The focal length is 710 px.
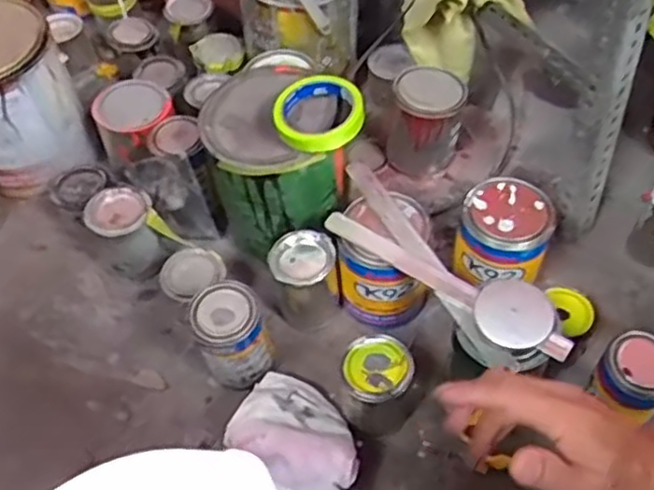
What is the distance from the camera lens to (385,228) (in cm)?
75.4

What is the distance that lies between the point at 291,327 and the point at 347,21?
1.307 ft

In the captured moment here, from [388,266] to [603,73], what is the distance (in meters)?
0.294

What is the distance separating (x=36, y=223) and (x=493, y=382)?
0.712 metres

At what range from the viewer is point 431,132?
0.874 m

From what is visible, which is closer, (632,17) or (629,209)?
(632,17)

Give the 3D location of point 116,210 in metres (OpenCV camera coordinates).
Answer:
(-0.243, -0.040, 0.833)

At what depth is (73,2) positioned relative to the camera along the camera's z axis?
1.110 m

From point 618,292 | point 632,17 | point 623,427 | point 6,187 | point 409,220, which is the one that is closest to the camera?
point 623,427

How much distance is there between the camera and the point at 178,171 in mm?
840

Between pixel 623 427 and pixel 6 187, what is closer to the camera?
pixel 623 427

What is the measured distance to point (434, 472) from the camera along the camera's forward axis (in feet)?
2.425

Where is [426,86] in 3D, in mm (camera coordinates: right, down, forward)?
(123, -196, 865)

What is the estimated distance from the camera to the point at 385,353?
2.335 feet

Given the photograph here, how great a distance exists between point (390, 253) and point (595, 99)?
270 mm

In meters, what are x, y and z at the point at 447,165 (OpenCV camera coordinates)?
(0.162, -0.107, 0.938)

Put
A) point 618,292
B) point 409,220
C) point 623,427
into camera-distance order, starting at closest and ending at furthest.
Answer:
point 623,427, point 409,220, point 618,292

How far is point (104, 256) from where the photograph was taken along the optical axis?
0.903 metres

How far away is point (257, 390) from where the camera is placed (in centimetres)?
75.5

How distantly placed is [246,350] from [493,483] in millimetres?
290

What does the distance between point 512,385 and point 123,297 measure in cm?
56.2

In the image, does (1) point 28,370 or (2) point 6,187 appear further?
(2) point 6,187

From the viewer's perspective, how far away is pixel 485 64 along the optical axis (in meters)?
0.954
